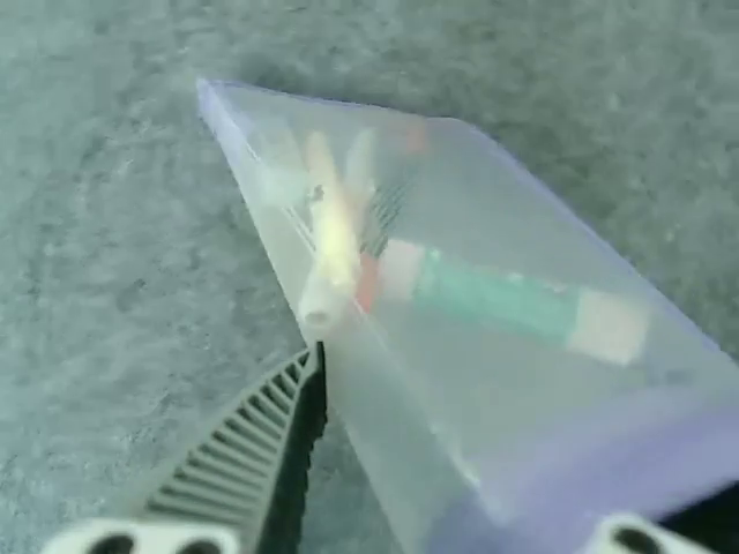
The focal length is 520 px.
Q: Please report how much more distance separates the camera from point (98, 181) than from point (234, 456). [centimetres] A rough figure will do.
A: 15 cm
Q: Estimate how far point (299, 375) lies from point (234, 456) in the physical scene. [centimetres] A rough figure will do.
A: 3 cm
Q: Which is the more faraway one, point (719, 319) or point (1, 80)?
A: point (719, 319)
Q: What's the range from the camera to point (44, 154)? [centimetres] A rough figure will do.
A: 23 cm
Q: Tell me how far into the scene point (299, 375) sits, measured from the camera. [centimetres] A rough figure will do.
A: 12 cm
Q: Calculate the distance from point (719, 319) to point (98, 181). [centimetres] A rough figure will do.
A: 33 cm
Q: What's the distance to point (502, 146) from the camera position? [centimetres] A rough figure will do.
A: 27 cm
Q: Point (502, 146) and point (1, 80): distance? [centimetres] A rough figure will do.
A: 23 cm
